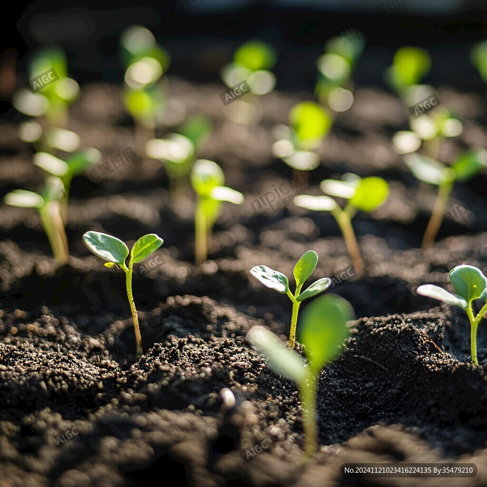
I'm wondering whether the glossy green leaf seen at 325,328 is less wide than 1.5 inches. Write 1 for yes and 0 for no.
1
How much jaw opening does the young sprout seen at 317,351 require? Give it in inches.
About 1.1 inches, judging by the image.
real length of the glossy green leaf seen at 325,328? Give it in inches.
It comes to about 1.0 inches.
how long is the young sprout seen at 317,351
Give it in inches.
Estimated 2.0 inches.
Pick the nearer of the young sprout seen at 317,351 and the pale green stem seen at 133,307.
The young sprout is nearer.
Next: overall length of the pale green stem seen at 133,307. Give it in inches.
I'd guess 1.4 inches.
